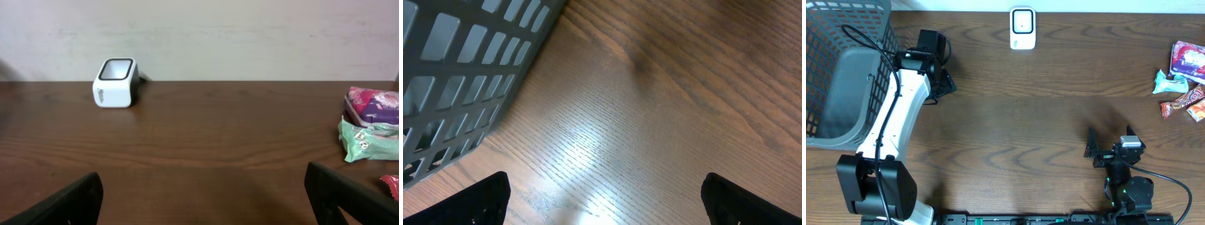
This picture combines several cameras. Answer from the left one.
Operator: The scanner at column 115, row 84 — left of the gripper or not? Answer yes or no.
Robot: yes
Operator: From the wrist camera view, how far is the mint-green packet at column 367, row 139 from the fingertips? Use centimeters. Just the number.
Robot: 34.7
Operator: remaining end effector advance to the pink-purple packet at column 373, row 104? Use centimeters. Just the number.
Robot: 27.0
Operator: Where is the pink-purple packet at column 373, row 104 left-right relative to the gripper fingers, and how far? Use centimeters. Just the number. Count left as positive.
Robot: -32.0
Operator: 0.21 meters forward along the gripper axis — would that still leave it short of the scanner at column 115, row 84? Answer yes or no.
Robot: yes
